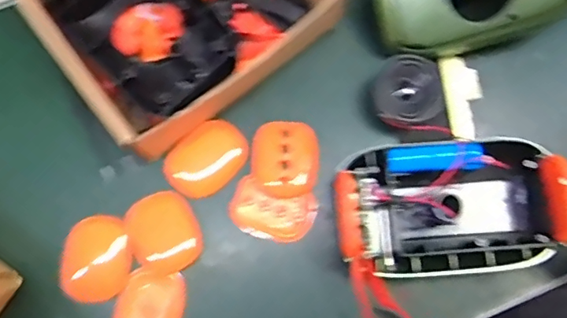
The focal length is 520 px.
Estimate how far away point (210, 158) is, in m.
0.42
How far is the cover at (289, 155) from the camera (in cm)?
42.4
